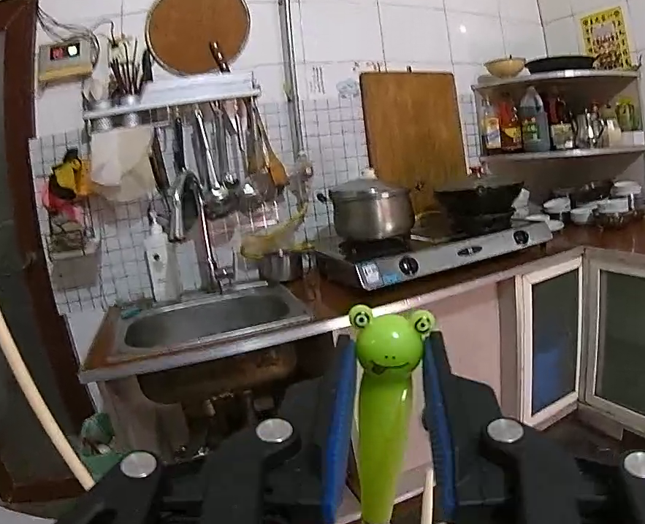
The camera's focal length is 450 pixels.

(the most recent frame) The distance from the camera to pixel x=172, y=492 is 0.07 m.
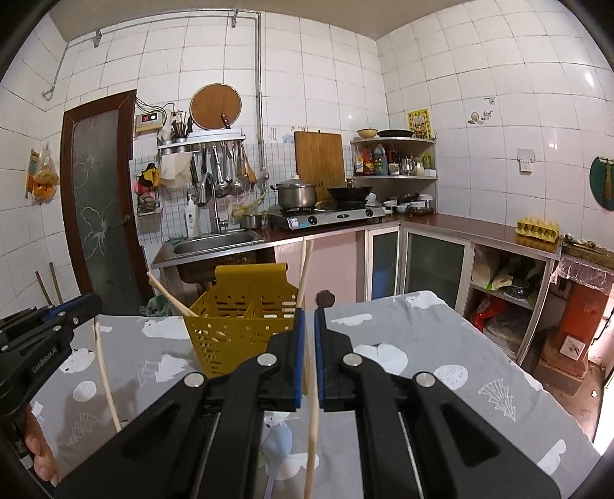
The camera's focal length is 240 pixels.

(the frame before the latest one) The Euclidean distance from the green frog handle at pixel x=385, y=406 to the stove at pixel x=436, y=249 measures 1.15 m.
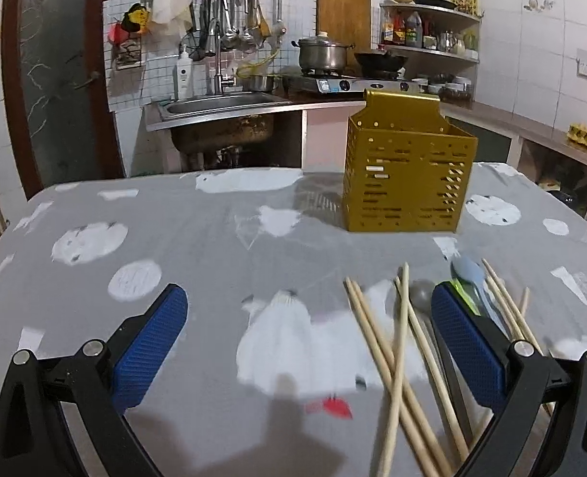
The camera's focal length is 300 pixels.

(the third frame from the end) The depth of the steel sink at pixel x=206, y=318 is 1.20 m.
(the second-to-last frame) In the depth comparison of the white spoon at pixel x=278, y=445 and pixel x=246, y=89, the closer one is the white spoon at pixel x=278, y=445.
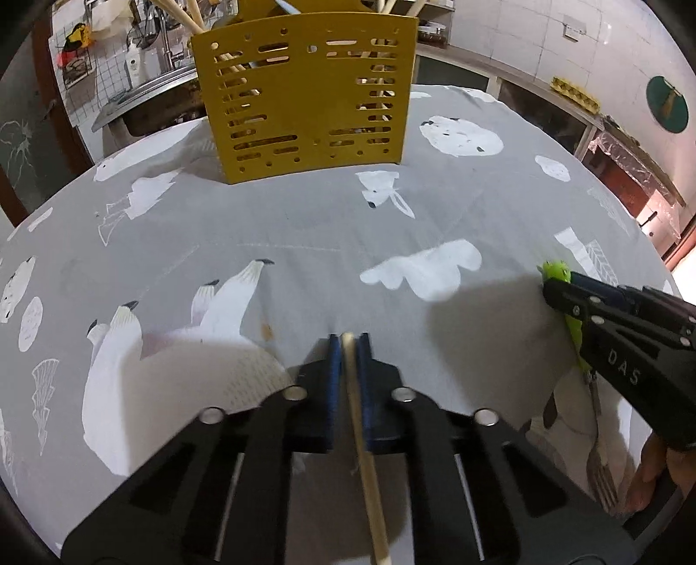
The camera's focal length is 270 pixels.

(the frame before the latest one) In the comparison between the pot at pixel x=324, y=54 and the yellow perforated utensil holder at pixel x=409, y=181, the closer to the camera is the yellow perforated utensil holder.
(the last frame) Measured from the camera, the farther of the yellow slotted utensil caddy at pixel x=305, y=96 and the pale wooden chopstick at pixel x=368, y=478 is the yellow slotted utensil caddy.
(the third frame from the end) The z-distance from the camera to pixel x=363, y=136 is 1.80 m.
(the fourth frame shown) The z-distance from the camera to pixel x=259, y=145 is 0.18 m.
